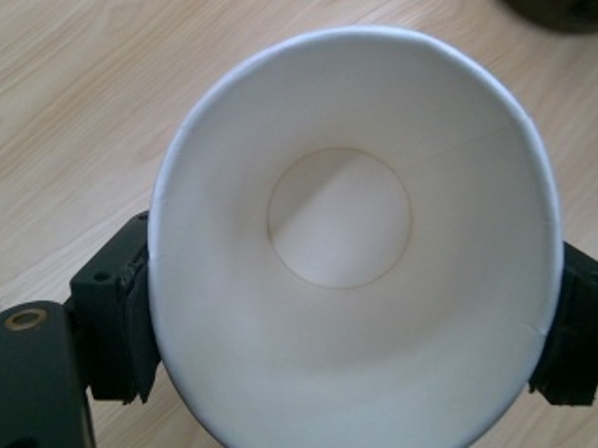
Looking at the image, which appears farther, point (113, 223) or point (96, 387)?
point (113, 223)

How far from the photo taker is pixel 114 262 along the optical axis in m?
0.068

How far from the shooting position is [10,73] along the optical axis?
174mm

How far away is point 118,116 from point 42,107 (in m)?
0.033

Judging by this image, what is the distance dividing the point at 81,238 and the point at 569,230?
0.230m

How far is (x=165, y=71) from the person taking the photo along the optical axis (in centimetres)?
18.5

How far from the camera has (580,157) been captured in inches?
8.28

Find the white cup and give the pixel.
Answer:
[354, 252]

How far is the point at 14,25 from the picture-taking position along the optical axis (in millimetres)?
177

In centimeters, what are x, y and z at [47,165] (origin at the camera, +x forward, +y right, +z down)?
(17.2, -11.0, -2.6)

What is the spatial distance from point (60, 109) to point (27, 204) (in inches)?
1.76

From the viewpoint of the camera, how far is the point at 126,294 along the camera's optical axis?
6.5 cm

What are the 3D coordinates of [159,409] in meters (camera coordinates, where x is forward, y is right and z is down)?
(0.167, -0.058, 0.078)

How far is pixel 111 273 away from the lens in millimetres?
65

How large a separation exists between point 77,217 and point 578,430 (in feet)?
0.812

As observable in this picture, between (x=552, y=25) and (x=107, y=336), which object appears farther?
(x=552, y=25)

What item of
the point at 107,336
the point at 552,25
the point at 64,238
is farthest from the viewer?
the point at 552,25

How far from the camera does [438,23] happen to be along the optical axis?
20.8cm
